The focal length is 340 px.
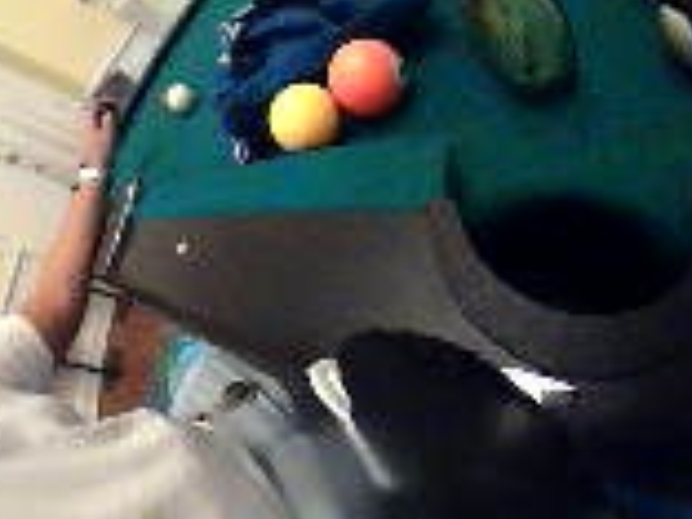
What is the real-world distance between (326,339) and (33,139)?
11.050 feet

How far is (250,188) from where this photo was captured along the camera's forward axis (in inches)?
9.47

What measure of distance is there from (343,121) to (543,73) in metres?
0.159

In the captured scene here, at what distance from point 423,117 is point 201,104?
438mm

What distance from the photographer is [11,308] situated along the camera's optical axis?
68.79 inches

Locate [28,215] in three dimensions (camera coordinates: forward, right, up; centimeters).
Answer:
(204.8, -250.0, 48.1)

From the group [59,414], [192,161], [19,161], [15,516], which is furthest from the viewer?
[19,161]

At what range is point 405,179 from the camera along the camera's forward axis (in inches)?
6.58

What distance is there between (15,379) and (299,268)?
36.6 cm

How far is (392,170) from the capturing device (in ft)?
0.570

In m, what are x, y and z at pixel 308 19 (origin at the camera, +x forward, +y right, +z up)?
(0.274, -0.024, 0.213)

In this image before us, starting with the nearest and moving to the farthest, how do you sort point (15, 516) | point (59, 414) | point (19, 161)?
point (15, 516)
point (59, 414)
point (19, 161)

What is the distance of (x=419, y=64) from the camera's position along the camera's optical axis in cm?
25.6

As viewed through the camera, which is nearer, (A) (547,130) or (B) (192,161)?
(A) (547,130)

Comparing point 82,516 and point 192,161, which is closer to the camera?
point 82,516

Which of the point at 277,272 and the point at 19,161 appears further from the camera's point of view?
the point at 19,161

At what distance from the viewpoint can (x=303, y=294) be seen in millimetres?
178

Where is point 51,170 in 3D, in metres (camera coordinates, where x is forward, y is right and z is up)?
(2.207, -2.394, 0.868)

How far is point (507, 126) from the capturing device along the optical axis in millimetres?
195

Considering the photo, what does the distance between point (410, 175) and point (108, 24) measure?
3.367 metres

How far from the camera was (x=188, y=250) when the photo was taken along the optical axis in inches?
10.37

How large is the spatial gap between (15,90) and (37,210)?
3.704 ft

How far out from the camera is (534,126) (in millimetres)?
183
